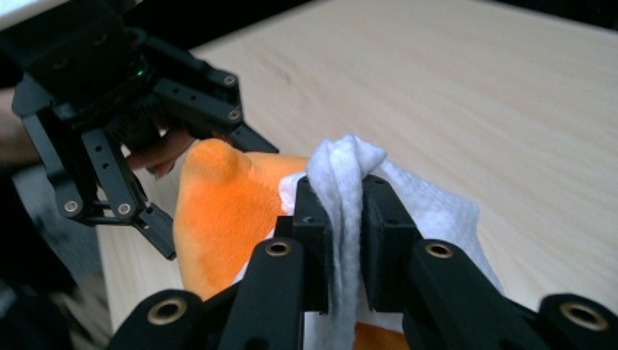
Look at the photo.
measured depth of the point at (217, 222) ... 10 cm
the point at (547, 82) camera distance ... 33 cm
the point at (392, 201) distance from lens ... 8 cm
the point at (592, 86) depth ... 32 cm
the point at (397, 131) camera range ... 32 cm
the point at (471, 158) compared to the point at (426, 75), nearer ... The point at (471, 158)
